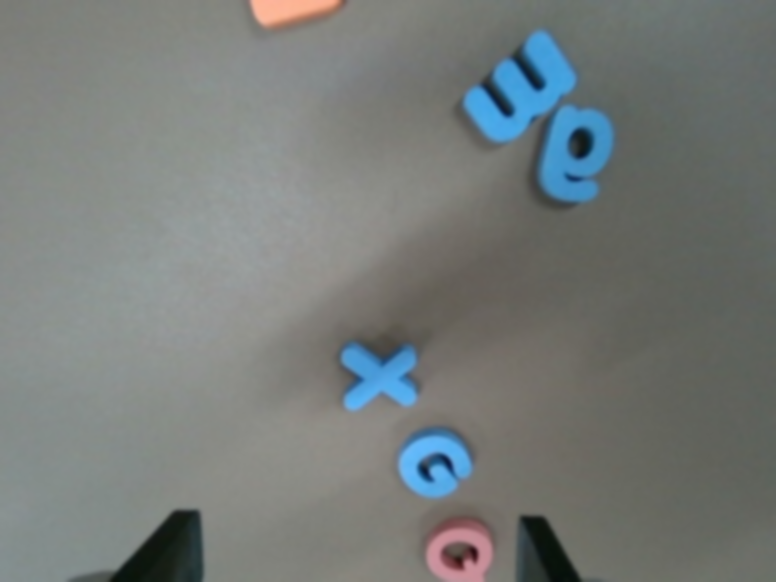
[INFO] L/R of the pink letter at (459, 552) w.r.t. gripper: right
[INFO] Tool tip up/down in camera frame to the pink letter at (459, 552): down
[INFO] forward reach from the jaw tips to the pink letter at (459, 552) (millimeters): 100
